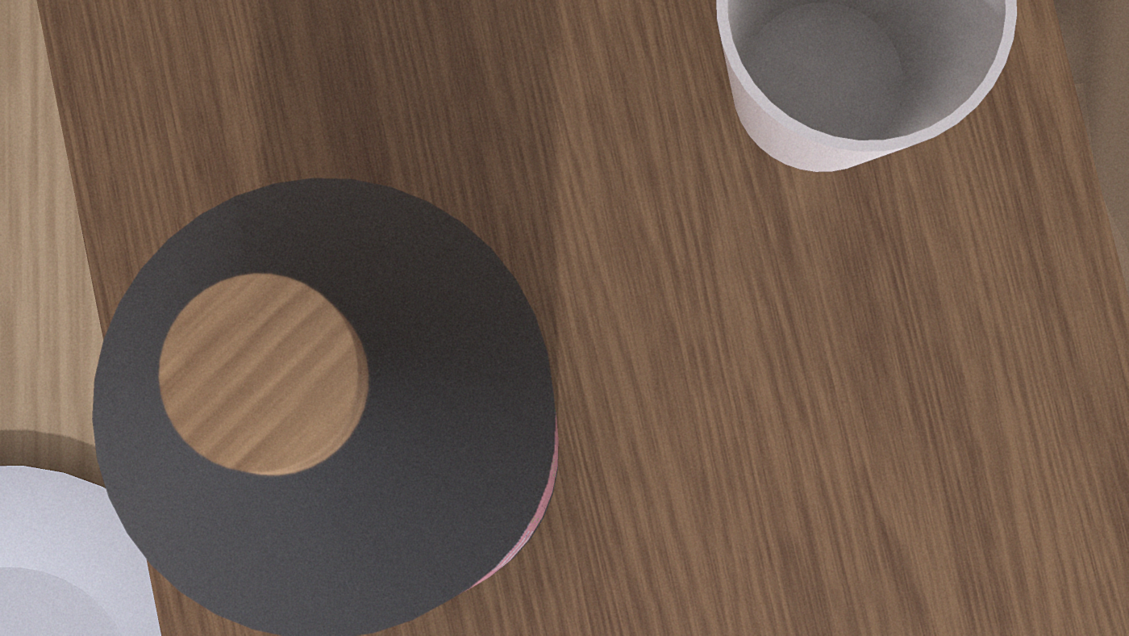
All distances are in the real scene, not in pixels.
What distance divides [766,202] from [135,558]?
14.10 inches

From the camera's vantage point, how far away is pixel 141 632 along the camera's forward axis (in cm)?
83.5

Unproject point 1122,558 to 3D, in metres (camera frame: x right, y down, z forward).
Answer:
(0.171, 0.074, 0.601)

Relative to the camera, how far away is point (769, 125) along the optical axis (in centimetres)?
54.1

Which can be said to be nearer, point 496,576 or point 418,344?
point 418,344

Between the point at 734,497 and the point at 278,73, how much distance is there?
195 millimetres

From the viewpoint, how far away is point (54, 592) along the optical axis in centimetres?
84.0

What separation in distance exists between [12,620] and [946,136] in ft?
1.509

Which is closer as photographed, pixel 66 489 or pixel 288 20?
pixel 288 20

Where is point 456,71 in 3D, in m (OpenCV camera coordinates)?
(-0.034, -0.078, 0.617)

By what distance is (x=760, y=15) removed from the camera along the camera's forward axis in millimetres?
601

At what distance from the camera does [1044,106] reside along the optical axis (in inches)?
24.24

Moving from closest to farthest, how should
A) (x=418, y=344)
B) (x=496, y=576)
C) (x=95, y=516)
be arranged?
(x=418, y=344) < (x=496, y=576) < (x=95, y=516)

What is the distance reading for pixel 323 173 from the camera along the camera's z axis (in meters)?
0.614

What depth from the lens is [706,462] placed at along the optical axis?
60.4cm

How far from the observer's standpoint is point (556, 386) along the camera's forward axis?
0.606 m

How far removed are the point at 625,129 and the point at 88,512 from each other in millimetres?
343

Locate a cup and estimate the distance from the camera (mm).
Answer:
(859,72), 613 mm
